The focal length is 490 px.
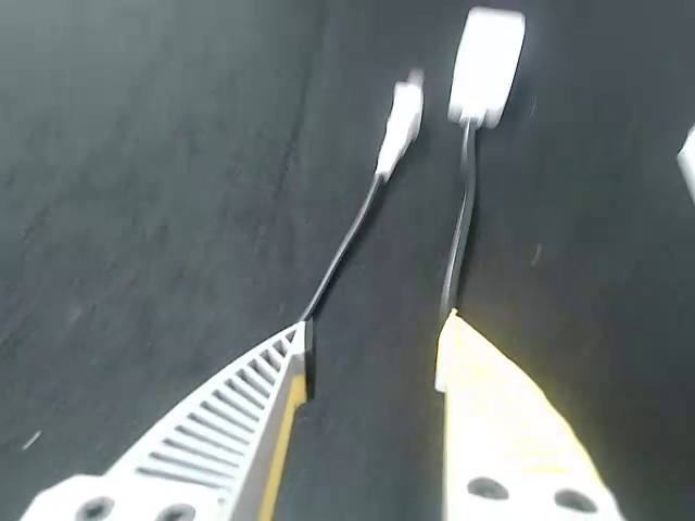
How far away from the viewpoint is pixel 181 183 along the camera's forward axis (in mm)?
253

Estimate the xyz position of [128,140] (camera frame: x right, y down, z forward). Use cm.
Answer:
(-11.3, -6.2, 27.2)

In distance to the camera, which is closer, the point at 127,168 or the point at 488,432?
the point at 488,432

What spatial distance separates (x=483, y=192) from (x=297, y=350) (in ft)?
0.524

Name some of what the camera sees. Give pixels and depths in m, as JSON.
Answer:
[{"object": "slim white plug", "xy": [402, 121], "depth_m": 0.248}]

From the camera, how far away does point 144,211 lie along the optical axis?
9.64 inches

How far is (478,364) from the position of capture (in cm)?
10.9

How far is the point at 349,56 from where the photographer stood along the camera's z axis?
299 millimetres

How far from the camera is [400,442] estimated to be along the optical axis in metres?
0.182

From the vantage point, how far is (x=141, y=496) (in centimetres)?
7.3

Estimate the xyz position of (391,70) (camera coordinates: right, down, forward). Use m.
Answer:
(0.033, -0.108, 0.291)

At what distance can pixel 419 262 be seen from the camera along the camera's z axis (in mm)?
222

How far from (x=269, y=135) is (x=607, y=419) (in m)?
0.204

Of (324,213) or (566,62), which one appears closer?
(324,213)

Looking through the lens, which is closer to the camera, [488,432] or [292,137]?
[488,432]

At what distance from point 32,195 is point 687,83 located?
0.358 meters

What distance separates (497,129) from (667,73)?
109mm

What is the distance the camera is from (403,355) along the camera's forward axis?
199mm
